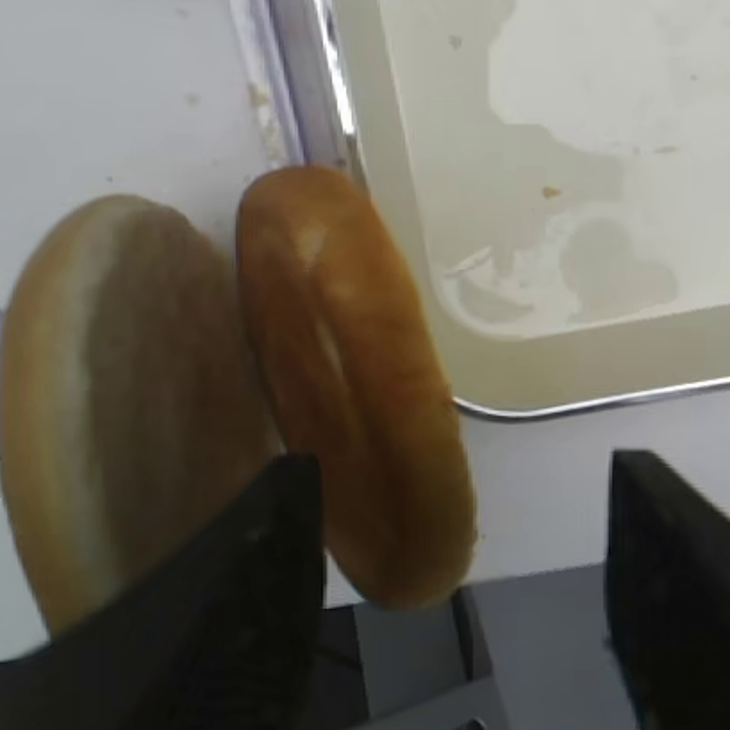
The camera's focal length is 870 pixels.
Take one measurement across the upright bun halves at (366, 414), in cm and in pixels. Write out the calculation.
Real span ≈ 8.0 cm
Opposite edges: (285, 167), (428, 603)
Span in the image = √((428 - 285)² + (603 - 167)²) = 459 px
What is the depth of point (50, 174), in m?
0.20
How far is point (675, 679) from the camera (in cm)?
9.1
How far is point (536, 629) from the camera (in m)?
0.48
